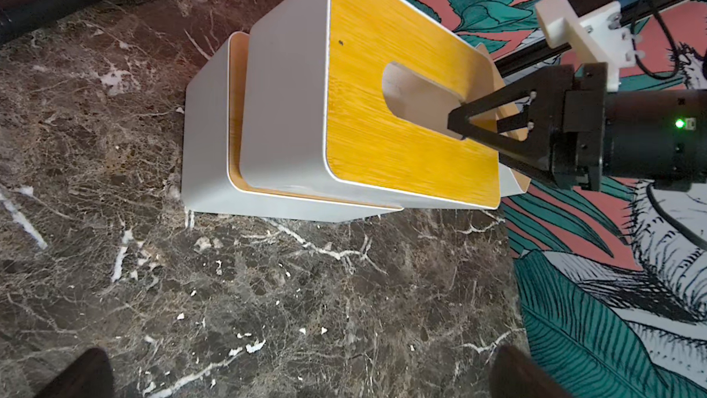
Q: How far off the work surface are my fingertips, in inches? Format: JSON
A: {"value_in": 10.2}
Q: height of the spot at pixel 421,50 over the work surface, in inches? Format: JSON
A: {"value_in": 8.2}
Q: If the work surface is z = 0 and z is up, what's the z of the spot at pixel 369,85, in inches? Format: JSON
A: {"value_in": 8.0}
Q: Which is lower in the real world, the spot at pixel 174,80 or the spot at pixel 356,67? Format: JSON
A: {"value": "spot at pixel 174,80"}
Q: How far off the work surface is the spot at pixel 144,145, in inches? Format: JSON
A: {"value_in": 0.0}
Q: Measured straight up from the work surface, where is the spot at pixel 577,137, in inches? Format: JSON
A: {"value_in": 10.6}
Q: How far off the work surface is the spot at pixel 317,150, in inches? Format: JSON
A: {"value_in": 7.6}
